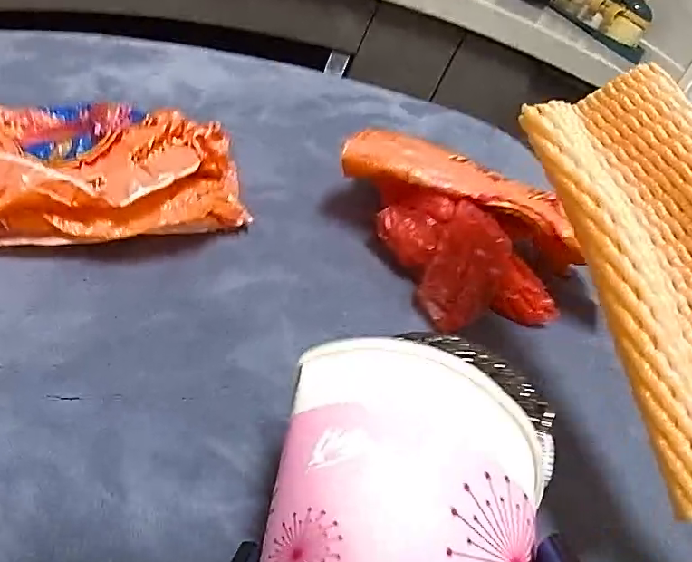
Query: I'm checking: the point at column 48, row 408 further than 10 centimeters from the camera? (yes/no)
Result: yes
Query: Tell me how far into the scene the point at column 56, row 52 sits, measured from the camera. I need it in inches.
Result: 12.3 inches
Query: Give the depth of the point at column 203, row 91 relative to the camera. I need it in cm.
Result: 32.2 centimeters
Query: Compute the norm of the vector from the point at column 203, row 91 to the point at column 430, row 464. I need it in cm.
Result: 29.0 centimeters
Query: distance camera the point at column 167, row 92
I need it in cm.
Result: 30.7 centimeters
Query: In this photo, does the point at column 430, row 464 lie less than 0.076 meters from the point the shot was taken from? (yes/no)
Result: no
